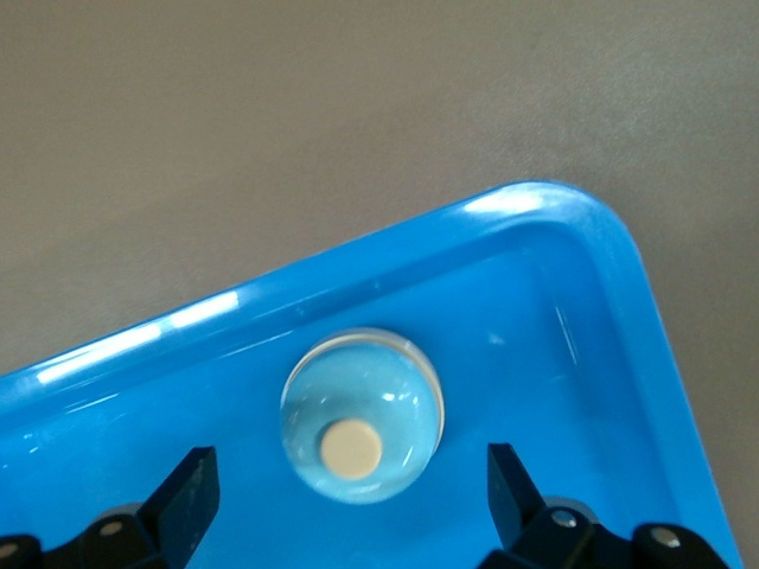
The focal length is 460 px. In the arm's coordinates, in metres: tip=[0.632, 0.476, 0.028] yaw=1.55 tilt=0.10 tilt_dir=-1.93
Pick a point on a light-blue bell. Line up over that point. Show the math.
Light-blue bell: pixel (362, 415)
Spot straight below the gripper: (351, 453)
Gap right in the picture: about 0.006 m
Gap up in the picture: about 0.018 m
Picture right, in the arm's axes = (cos(yaw), sin(yaw)) = (cos(1.55), sin(1.55)) = (0.021, 1.000)
Picture up, in the arm's axes = (-sin(yaw), cos(yaw)) = (-1.000, 0.021)
Move = gap right * picture right + gap up * picture up = 0.006 * (0.021, 1.000) + 0.018 * (-1.000, 0.021) = (-0.018, 0.006) m
New position = tip + move = (0.632, 0.476) + (-0.018, 0.006) = (0.614, 0.482) m
Distance to move = sqrt((-0.018)^2 + 0.006^2) = 0.019 m
Lined up before moving (within 0.02 m)? 0.019 < 0.02, so yes
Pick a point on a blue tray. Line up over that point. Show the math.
Blue tray: pixel (557, 202)
Spot straight below the gripper: (351, 453)
Gap right in the picture: about 0.069 m
Gap up in the picture: about 0.087 m
Picture right, in the arm's axes = (cos(yaw), sin(yaw)) = (cos(1.55), sin(1.55)) = (0.021, 1.000)
Picture up, in the arm's axes = (-sin(yaw), cos(yaw)) = (-1.000, 0.021)
Move = gap right * picture right + gap up * picture up = 0.069 * (0.021, 1.000) + 0.087 * (-1.000, 0.021) = (-0.086, 0.071) m
New position = tip + move = (0.632, 0.476) + (-0.086, 0.071) = (0.546, 0.547) m
Distance to move = sqrt((-0.086)^2 + 0.071^2) = 0.112 m
Lined up before moving (within 0.02 m)? 0.112 >= 0.02, so no
